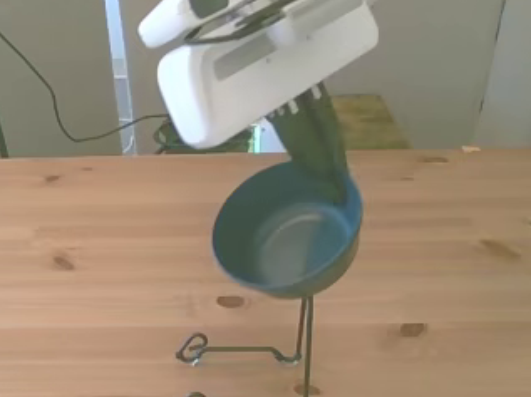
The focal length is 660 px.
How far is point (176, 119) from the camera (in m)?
0.489
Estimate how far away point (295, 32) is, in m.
0.513
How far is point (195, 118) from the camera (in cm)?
46.7
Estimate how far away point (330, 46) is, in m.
0.530
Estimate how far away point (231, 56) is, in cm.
48.6
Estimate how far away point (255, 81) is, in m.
0.492
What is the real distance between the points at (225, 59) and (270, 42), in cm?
4.4
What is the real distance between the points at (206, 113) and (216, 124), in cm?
1.2
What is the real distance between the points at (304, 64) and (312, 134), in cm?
5.6
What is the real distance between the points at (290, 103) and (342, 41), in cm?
7.2
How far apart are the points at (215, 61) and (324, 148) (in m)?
0.122
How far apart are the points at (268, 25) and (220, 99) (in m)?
0.076
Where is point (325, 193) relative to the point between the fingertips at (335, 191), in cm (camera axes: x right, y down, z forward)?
-0.9, 0.1, -0.3
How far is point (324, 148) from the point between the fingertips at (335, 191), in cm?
4.0
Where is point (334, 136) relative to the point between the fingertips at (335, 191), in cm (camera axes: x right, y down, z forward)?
-0.4, -4.5, -1.3
